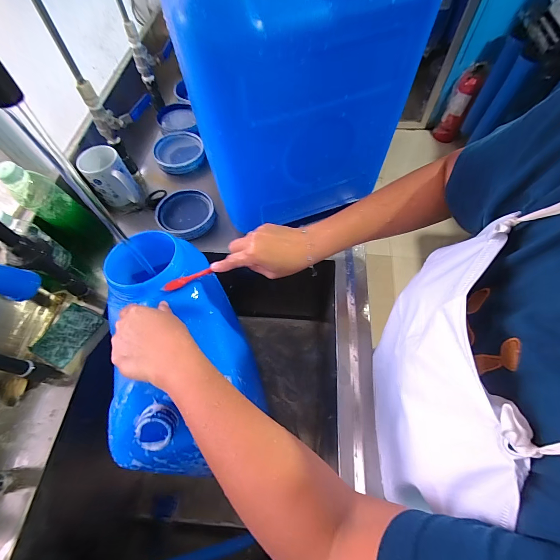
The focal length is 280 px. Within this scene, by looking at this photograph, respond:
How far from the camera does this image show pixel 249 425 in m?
0.253

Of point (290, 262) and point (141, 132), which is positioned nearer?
point (290, 262)

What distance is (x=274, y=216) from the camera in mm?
549

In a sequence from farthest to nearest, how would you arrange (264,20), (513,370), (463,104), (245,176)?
(463,104)
(245,176)
(264,20)
(513,370)

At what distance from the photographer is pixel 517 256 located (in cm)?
20.4

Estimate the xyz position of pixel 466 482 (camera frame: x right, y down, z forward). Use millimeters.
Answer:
(127, 138, 193)

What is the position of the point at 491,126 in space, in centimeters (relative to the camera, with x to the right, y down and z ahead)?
(116.2, -84.1, 156.4)

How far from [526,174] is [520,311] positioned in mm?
109

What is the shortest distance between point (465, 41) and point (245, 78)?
220.8cm

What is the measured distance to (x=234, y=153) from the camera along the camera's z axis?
1.351 feet

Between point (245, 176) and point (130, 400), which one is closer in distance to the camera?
point (130, 400)

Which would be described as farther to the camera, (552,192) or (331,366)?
(331,366)

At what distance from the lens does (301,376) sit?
0.818m

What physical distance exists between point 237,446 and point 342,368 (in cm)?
27.3

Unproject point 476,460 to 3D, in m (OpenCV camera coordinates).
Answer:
(0.128, 0.118, 0.185)

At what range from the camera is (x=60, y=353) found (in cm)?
46.1

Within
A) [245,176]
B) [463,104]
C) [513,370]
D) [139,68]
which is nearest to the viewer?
[513,370]

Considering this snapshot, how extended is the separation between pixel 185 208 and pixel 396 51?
1.514ft

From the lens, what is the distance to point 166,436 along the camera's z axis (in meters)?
0.289

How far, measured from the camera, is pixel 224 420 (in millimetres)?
251

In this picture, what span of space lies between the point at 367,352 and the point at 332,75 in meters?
0.406

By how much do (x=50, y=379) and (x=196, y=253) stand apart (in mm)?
311

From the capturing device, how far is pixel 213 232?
611 millimetres
